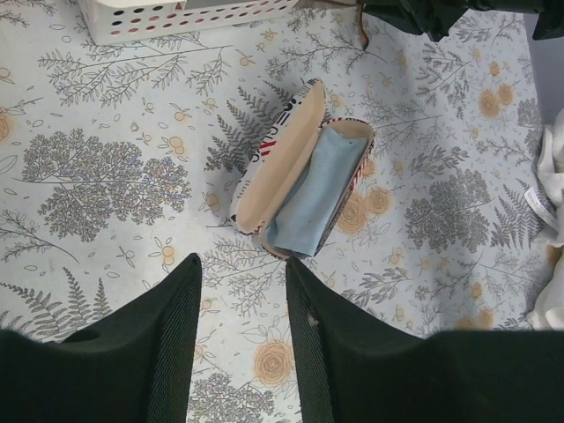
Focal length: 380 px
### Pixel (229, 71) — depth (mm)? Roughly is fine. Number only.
358

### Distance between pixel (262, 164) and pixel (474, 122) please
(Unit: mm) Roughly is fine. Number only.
348

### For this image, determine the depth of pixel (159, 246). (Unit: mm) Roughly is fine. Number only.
315

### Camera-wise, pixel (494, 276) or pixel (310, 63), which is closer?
pixel (310, 63)

